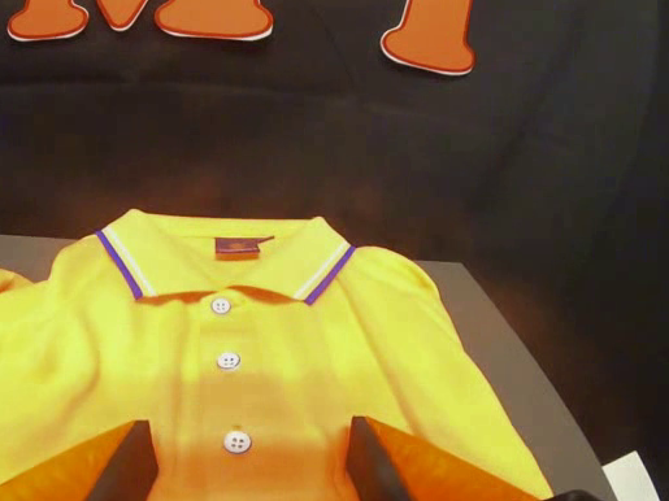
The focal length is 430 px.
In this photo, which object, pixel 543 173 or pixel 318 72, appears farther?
pixel 543 173

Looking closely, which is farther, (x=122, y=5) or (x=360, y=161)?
(x=360, y=161)

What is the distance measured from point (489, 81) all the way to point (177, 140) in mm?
487

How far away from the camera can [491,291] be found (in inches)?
33.60

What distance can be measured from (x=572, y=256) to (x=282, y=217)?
2.122 ft

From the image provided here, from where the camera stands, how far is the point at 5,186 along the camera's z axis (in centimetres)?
52.4

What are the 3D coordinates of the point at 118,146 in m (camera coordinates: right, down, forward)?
(-0.303, -0.178, 0.539)

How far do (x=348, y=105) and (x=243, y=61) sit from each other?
0.162 m

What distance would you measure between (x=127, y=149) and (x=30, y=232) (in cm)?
25.2

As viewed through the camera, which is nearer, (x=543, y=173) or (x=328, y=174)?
(x=328, y=174)

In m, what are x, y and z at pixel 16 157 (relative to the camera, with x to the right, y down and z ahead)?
(-0.475, -0.173, 0.503)

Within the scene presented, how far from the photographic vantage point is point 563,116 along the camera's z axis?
2.133 feet

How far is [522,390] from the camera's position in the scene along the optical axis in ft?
0.760

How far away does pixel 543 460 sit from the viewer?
0.183 metres

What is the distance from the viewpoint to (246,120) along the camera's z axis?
22.04 inches

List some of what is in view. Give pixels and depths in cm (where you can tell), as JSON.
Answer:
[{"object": "yellow polo shirt", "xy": [214, 366]}, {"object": "grey table", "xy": [515, 353], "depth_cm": 26.2}]

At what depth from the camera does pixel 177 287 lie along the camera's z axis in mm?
208

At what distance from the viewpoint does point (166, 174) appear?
58.3 cm
